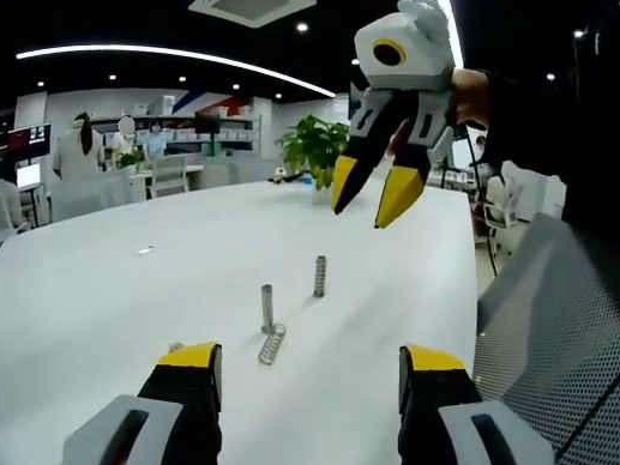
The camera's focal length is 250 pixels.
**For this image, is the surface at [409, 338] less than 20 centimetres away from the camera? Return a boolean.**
False

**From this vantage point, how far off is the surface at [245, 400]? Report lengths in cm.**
Roughly 17.5 centimetres.

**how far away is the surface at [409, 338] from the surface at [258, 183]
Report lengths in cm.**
Roughly 136.2 centimetres.

